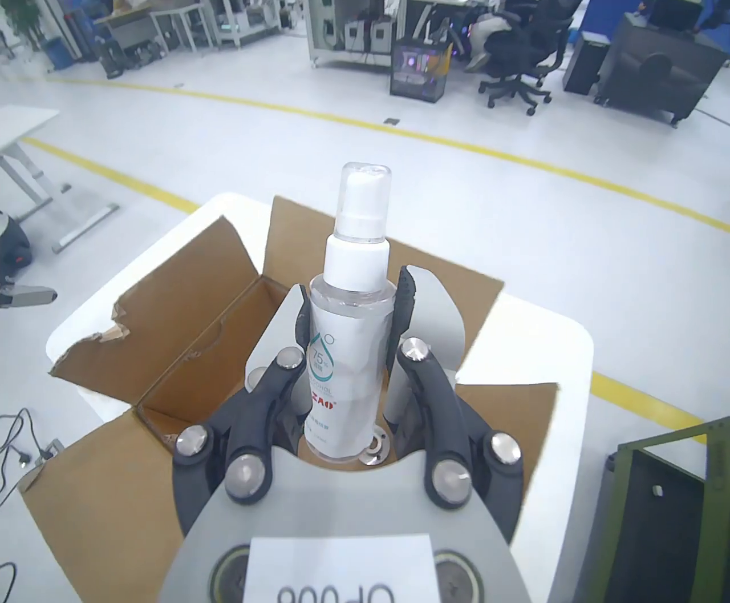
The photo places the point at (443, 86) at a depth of two hundred forty-two centimetres.
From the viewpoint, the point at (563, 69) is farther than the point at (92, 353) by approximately two hundred forty-eight centimetres.
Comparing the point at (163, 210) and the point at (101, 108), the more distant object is the point at (101, 108).
